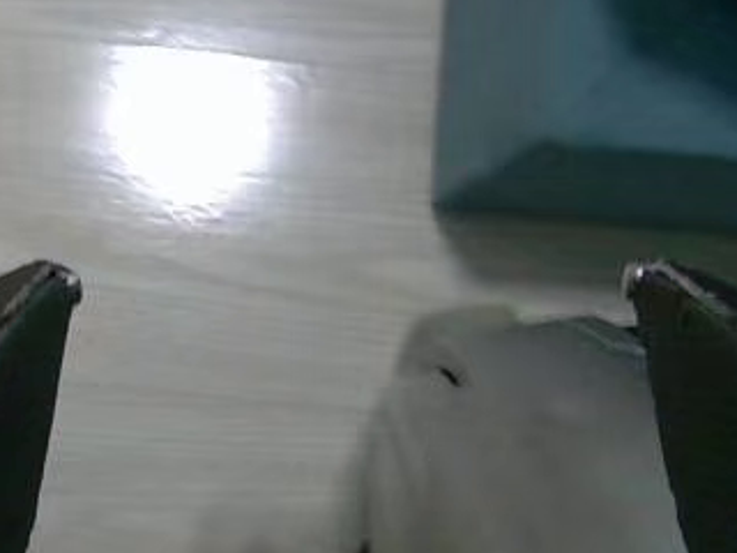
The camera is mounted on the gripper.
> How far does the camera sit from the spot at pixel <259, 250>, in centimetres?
about 53.0 cm
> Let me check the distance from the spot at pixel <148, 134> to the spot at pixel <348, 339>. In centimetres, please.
about 16.2 cm
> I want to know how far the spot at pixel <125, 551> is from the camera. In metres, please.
about 0.504 m
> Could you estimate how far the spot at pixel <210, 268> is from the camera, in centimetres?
about 52.6 cm
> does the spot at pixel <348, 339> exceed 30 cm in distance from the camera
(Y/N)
Y
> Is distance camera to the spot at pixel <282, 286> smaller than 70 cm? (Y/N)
Y
